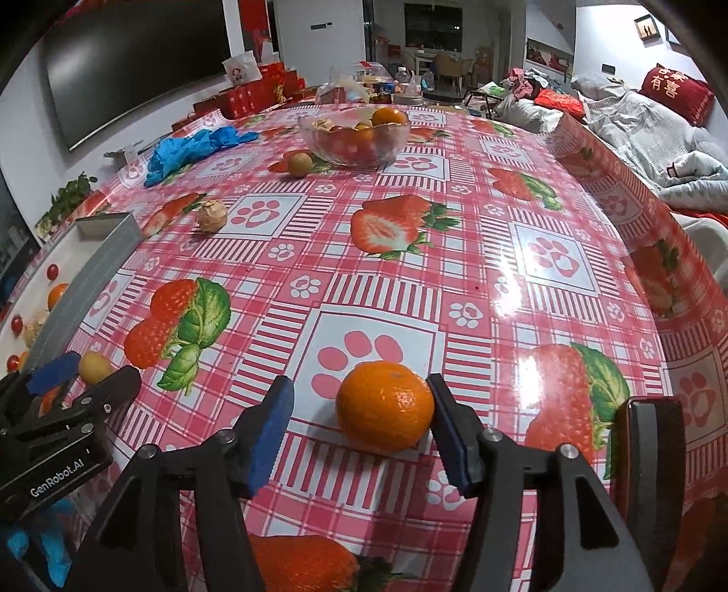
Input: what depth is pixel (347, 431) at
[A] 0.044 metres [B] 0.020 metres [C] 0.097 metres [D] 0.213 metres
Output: [C]
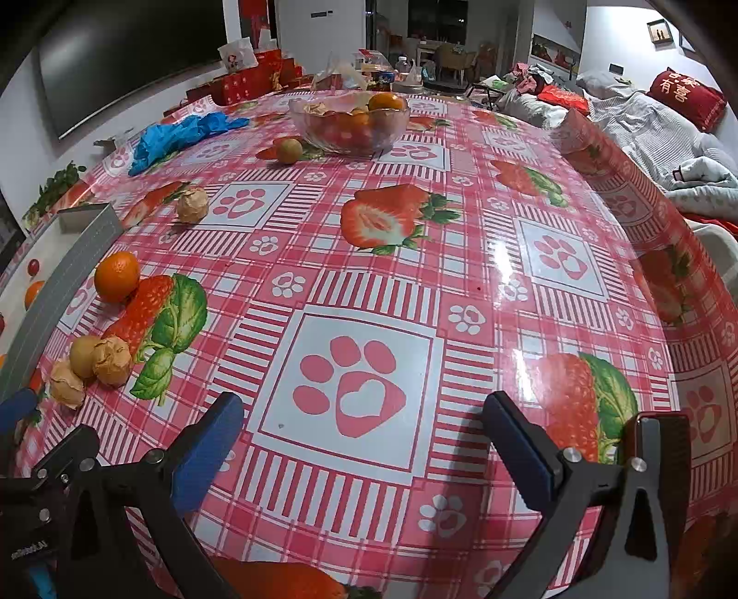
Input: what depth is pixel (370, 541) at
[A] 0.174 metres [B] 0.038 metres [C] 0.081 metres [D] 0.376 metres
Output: [C]
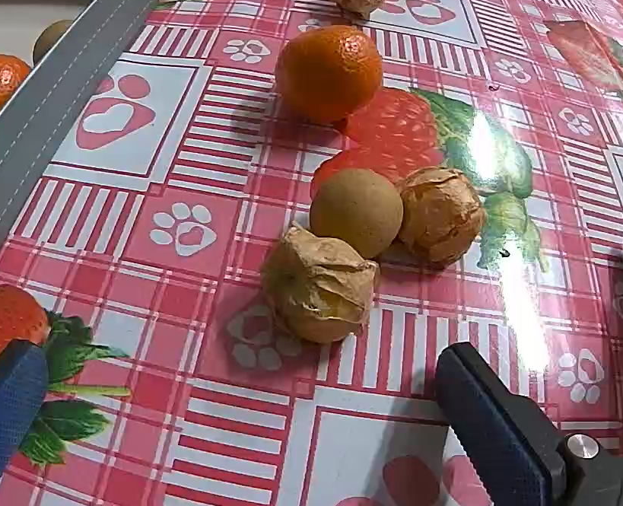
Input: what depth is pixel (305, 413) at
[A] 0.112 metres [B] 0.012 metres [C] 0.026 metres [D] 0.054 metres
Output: [A]
